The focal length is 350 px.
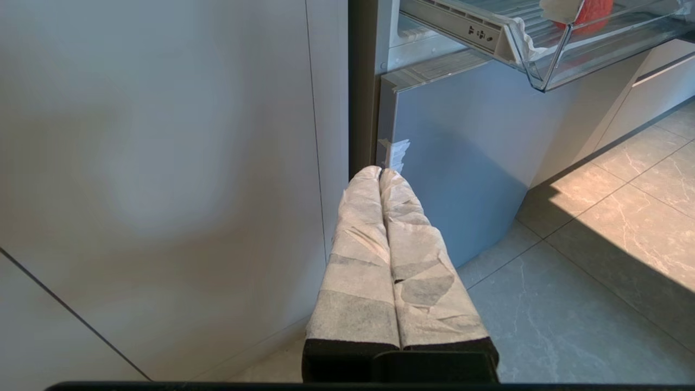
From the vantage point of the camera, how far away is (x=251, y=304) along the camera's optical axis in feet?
2.70

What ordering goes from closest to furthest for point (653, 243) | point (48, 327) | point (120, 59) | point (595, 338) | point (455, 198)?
1. point (120, 59)
2. point (48, 327)
3. point (455, 198)
4. point (595, 338)
5. point (653, 243)

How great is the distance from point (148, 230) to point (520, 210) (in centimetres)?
131.3

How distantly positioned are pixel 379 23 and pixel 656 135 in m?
1.93

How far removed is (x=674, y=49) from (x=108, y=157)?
70.98 inches

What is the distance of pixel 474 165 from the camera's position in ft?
2.71

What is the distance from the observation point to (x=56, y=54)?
0.36m

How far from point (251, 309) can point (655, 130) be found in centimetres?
209.4

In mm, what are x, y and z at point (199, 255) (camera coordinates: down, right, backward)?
(106, -256, -640)

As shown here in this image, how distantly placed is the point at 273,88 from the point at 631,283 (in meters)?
1.32

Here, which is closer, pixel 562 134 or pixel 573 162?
pixel 562 134

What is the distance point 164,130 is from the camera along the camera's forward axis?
18.51 inches

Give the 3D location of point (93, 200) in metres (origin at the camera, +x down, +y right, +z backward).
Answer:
(0.007, -0.329, -0.475)

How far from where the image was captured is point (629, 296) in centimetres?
115.4

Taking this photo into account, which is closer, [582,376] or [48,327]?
[48,327]

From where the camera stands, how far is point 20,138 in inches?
15.43

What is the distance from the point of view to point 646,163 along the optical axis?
1.62 metres

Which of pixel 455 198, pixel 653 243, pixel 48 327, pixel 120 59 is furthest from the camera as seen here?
pixel 653 243

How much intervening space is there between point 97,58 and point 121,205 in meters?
0.20

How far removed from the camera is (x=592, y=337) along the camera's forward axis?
105.6 centimetres

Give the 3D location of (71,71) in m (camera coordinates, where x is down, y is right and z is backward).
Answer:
(-0.128, -0.283, -0.381)

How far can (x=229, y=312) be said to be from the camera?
0.79 meters

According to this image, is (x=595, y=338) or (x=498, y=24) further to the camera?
(x=595, y=338)
